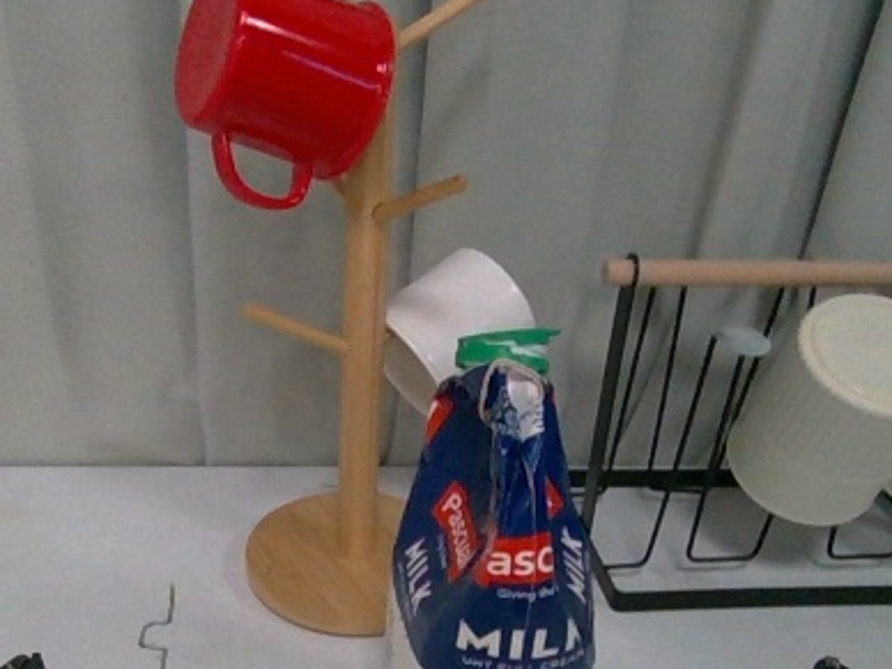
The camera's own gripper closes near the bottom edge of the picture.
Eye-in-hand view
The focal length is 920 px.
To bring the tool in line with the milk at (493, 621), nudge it right.
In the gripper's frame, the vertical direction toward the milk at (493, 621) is down.
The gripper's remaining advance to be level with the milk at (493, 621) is 154 mm.
